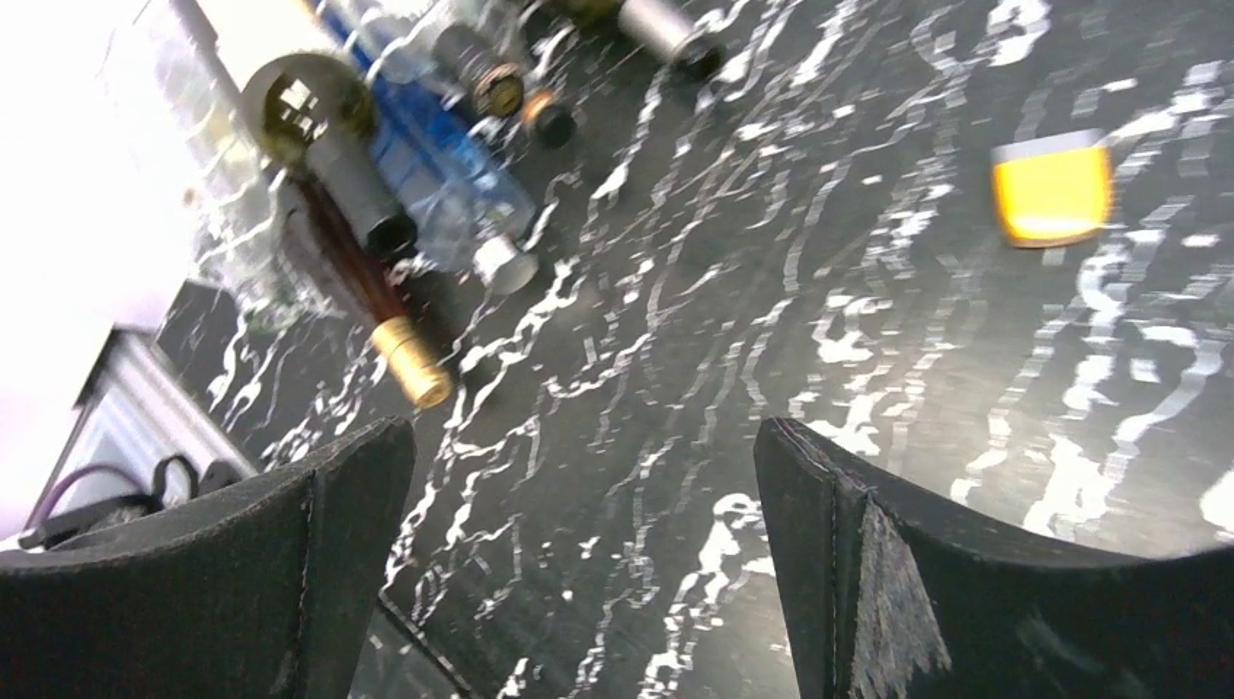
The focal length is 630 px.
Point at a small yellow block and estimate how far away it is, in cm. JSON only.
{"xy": [1051, 171], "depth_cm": 31.3}
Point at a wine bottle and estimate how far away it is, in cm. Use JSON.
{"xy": [649, 29], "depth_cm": 38.2}
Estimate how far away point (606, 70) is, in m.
0.458
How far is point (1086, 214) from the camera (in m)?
0.306
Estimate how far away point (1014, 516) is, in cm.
31.5
